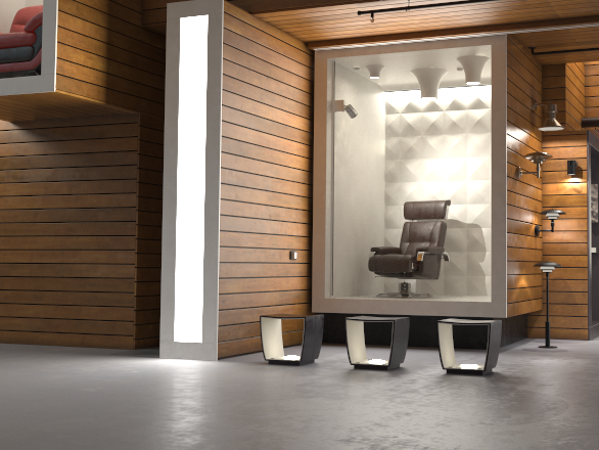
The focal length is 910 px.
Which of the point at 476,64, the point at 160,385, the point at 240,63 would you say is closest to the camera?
the point at 160,385

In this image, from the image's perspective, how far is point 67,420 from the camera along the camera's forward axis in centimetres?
478

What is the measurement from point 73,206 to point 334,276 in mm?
2682

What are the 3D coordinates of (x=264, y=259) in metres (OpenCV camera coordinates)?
(-0.32, 0.32, 8.43)

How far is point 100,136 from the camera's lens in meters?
8.92

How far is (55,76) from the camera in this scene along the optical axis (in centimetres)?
770

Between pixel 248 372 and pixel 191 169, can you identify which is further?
pixel 191 169

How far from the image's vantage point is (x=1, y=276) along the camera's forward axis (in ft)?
30.9

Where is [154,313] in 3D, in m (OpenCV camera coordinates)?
(-1.39, 0.85, 8.91)

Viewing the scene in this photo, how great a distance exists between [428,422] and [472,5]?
14.3 ft

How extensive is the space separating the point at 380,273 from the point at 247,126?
100 inches

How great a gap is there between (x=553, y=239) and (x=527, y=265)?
2.70 ft

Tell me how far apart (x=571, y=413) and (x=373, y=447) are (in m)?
1.45

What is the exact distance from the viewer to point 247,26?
8186mm

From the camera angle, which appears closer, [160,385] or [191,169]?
[160,385]

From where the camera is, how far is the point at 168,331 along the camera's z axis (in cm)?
789

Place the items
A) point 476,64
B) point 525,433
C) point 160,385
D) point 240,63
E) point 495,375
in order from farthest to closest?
point 476,64
point 240,63
point 495,375
point 160,385
point 525,433

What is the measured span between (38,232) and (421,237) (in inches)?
157

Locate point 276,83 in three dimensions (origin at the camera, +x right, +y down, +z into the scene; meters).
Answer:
(-0.22, -1.35, 8.67)

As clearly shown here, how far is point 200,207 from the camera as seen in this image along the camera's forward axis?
307 inches

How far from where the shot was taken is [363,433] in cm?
436

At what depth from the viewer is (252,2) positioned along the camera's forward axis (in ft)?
27.0

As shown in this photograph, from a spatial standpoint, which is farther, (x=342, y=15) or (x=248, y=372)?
(x=342, y=15)
